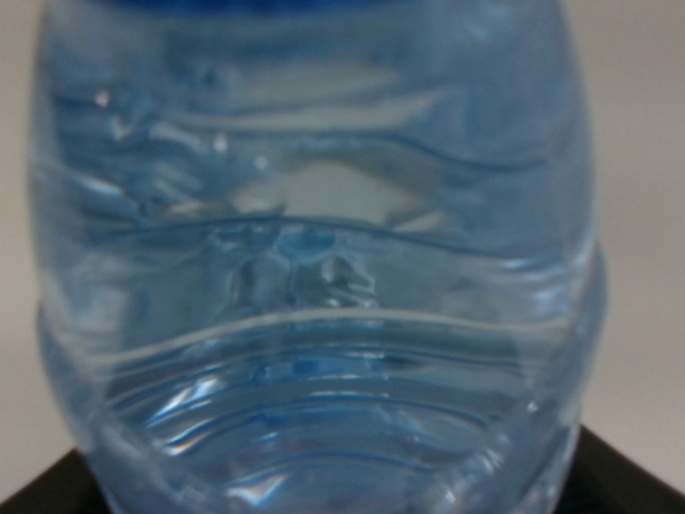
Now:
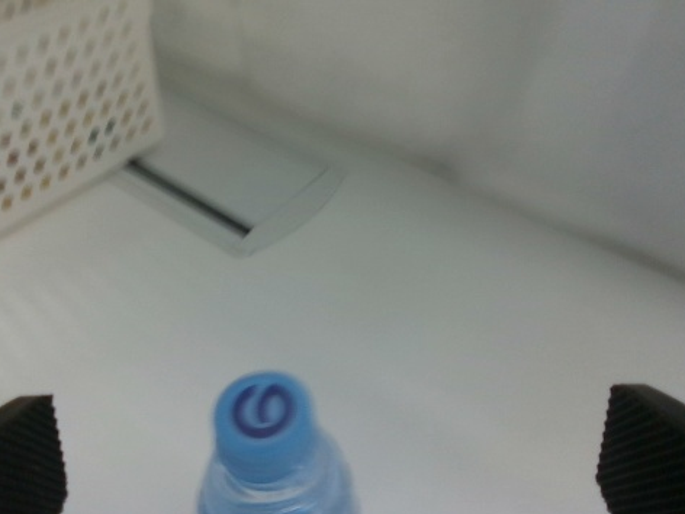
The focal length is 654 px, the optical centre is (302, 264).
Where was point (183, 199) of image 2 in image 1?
out of view
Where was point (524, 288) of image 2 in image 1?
out of view
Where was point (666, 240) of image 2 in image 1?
out of view
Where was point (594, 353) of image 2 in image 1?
out of view
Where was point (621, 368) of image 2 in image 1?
out of view
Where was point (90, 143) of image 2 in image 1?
out of view
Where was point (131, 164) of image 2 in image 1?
out of view
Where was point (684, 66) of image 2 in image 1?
out of view
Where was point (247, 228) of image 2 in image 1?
out of view
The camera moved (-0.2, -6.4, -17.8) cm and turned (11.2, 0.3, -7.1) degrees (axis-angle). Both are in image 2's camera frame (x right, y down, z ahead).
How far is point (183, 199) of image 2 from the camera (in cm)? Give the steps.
Same point in image 1: out of view, so can't triangulate
Estimated depth ≈ 49.6 cm
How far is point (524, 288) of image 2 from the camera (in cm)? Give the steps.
Same point in image 1: out of view, so can't triangulate
Estimated depth ≈ 43.0 cm
